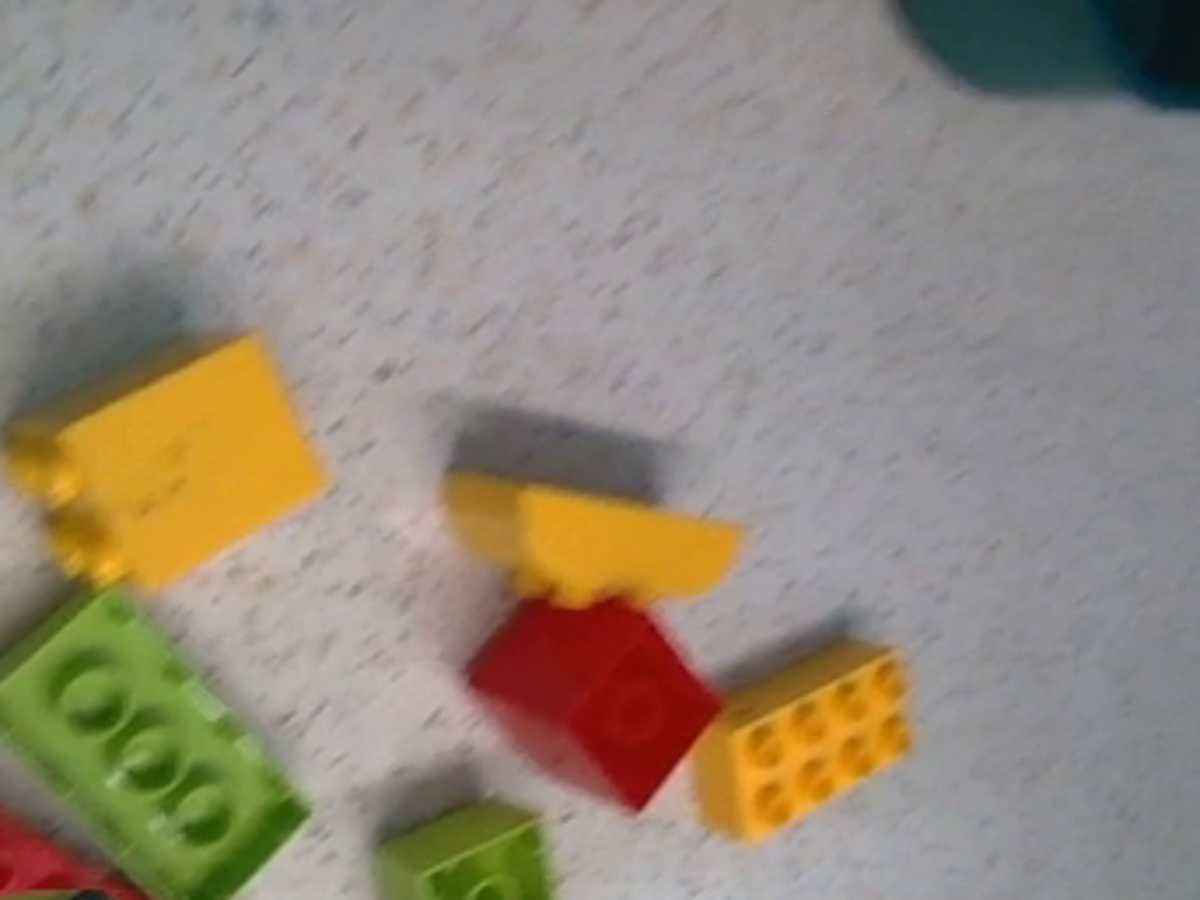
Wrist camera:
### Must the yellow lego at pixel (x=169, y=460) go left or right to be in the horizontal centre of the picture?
right

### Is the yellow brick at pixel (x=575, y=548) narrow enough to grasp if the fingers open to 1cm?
No.

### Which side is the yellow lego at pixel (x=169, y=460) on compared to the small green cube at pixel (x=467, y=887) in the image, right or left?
left

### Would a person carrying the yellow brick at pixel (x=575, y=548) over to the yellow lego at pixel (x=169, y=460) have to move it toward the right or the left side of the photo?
left

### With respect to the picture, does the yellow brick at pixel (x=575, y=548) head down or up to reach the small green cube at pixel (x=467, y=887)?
down

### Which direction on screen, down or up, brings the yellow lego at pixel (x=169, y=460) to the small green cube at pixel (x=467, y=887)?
down

